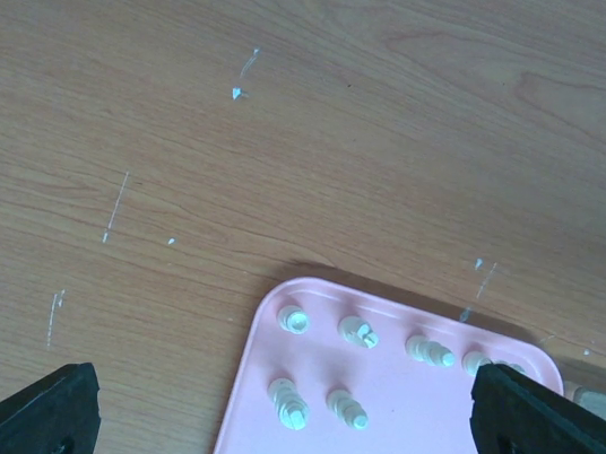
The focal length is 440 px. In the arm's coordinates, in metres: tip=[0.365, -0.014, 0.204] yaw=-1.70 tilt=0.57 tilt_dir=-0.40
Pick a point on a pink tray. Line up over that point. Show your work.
Pink tray: at (414, 453)
Going straight down, the gripper lands at: (233, 320)
Gap right in the image ≈ 0.120 m
Gap up in the image ≈ -0.088 m
Image right, in the arm's axes = (cos(yaw), sin(yaw)) = (cos(-1.70), sin(-1.70)) = (-0.129, -0.992)
Image up, in the arm's axes = (-sin(yaw), cos(yaw)) = (0.992, -0.129)
Move = gap right × image right + gap up × image up = 0.120 × (-0.129, -0.992) + (-0.088) × (0.992, -0.129) = (-0.103, -0.108) m
Goal = tip + move = (0.365, -0.014) + (-0.103, -0.108) = (0.262, -0.122) m
Length of the move = √((-0.103)² + (-0.108)²) = 0.149 m
Lined up before the move (within 0.02 m)? 0.149 ≥ 0.02, so no
